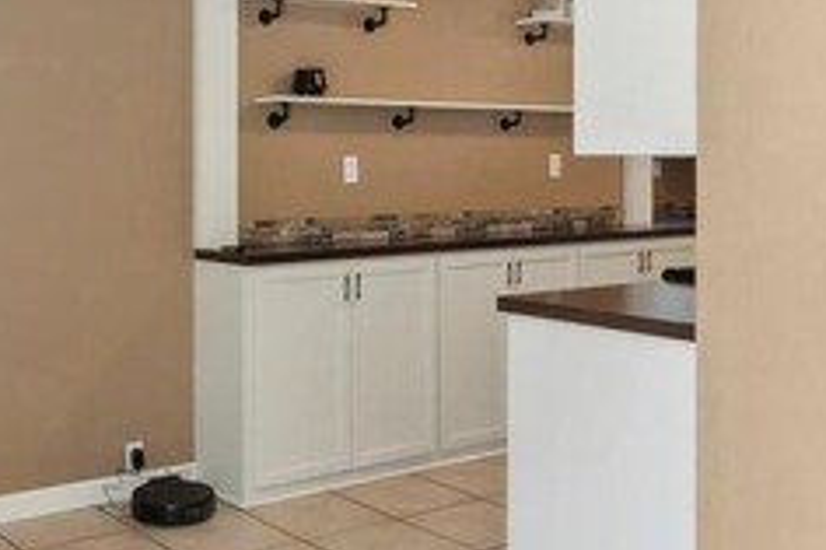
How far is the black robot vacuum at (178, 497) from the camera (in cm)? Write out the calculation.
Opposite edges: (128, 501), (218, 502)
Physical size ≈ 31.8 cm
Size in the image = √((218 - 128)² + (502 - 501)²) = 90 px
Focal length ≈ 1180 px
Distance from the camera = focal length · physical size / size in the image = 1180 · 31.8 / 90 = 416.9 cm
